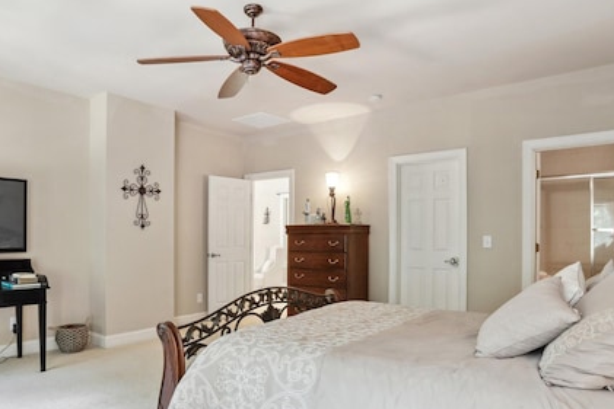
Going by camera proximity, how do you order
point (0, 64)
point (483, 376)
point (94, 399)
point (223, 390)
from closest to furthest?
point (483, 376) → point (223, 390) → point (94, 399) → point (0, 64)

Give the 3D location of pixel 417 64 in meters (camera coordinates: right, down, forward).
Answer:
(0.91, -1.16, 3.95)

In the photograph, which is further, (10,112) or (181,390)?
(10,112)

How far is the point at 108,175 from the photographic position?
4506 millimetres

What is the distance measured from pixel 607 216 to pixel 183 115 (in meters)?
5.52

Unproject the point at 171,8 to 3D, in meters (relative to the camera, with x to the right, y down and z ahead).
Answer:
(-0.86, -1.23, 2.89)

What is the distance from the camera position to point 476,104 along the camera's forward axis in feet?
15.4

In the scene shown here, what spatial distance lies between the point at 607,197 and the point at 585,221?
1.31 feet

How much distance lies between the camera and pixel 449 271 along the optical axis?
4.76 meters

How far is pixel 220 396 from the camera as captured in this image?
173 cm

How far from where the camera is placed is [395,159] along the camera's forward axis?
202 inches

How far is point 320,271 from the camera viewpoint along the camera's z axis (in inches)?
196

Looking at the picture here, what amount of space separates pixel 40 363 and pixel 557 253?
21.2 ft

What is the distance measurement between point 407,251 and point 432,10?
2.69 metres

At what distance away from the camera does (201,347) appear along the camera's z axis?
2203mm

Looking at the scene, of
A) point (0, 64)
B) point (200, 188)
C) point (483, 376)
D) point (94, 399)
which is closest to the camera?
point (483, 376)

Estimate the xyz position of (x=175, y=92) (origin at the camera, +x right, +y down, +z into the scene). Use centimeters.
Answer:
(-132, -111, 454)

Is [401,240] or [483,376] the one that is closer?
[483,376]

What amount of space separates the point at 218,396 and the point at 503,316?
3.77ft

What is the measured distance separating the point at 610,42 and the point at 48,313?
5314mm

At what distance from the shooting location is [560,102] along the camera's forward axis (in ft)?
14.1

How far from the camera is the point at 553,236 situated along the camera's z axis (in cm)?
655

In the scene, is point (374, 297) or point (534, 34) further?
point (374, 297)
